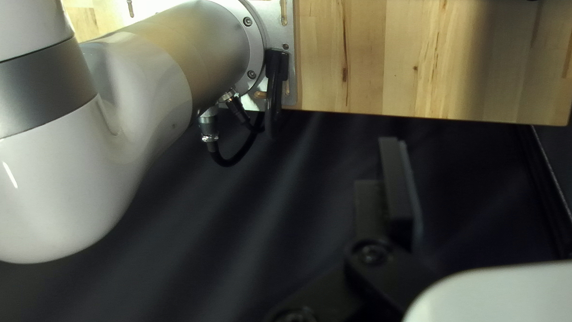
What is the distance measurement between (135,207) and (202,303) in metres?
0.231

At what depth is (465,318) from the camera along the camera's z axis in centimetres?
6.9

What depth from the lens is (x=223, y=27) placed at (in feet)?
1.534

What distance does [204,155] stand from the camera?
0.911 metres

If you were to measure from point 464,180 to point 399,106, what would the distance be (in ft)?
1.102

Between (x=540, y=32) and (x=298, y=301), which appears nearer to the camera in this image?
(x=298, y=301)

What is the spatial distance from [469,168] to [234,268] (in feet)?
1.432

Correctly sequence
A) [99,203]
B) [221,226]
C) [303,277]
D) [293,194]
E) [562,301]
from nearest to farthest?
[562,301] < [99,203] < [303,277] < [221,226] < [293,194]

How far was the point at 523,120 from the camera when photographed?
1.608 ft

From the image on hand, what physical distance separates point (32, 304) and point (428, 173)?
58.6 cm

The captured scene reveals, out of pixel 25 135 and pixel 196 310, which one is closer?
pixel 25 135

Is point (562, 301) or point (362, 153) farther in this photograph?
point (362, 153)

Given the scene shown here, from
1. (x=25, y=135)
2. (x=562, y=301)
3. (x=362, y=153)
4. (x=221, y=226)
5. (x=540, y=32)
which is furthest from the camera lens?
(x=362, y=153)

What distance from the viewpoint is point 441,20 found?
471 millimetres

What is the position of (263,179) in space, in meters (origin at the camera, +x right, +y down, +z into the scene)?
(-0.035, 0.031, 0.841)

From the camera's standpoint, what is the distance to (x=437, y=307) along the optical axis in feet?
0.235

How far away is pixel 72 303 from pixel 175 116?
1.133 ft

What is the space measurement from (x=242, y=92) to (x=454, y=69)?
22.7 centimetres

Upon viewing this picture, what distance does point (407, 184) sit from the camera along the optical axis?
0.383 ft

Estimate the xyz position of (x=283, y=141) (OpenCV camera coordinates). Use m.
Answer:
(-0.003, -0.038, 0.958)

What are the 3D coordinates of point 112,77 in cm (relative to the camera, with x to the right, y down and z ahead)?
(-11.7, -5.7, 35.6)

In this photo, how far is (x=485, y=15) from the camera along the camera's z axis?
1.500ft

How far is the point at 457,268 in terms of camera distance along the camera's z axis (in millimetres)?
612
